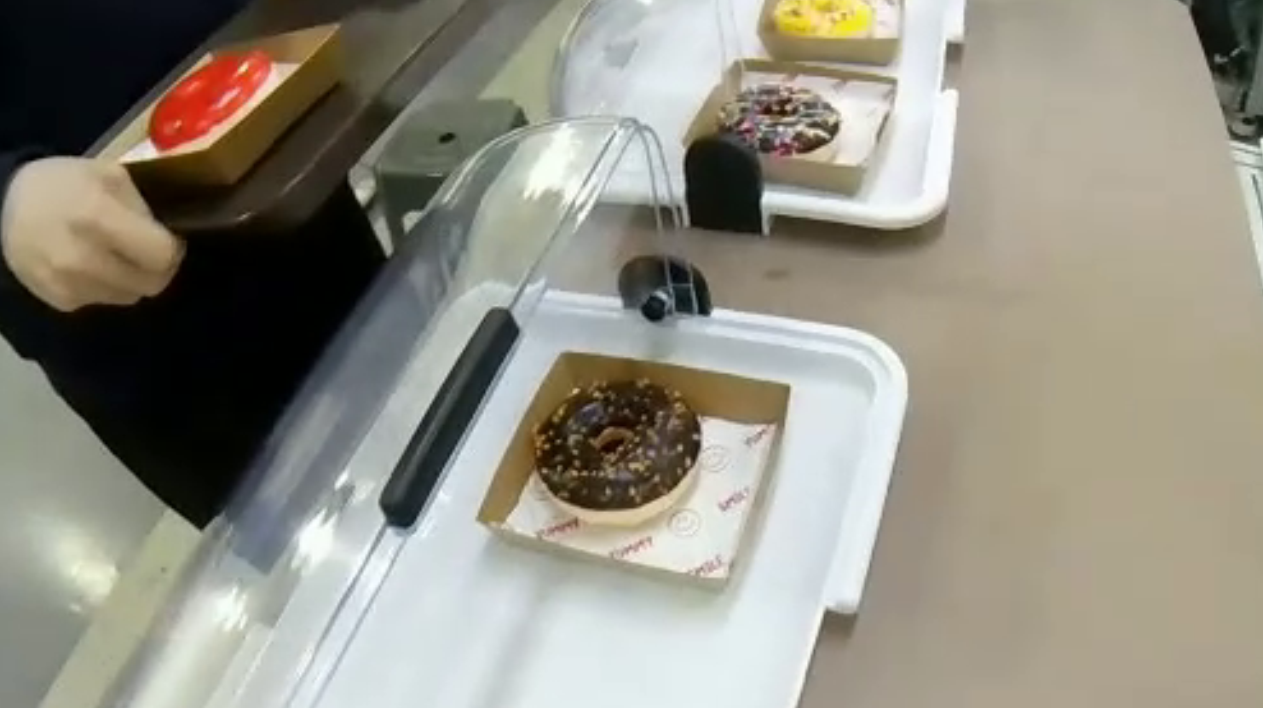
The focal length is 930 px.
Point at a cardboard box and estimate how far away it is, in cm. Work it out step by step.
Pixel: (699, 540)
Edge pixels: (515, 435), (767, 490)
Apparent size = sqrt((767 - 515)^2 + (490 - 435)^2) = 258 px
Real size: about 14.6 cm
Distance = focal length * real size / apparent size = 930 * 14.6 / 258 = 52.6 cm
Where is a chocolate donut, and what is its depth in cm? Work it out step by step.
Pixel: (617, 448)
Edge pixels: (535, 451), (699, 451)
Apparent size = 699 - 535 = 164 px
Real size: about 8.9 cm
Distance = focal length * real size / apparent size = 930 * 8.9 / 164 = 50.5 cm
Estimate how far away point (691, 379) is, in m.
0.520
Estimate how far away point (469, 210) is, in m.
0.426
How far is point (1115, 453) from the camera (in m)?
0.454
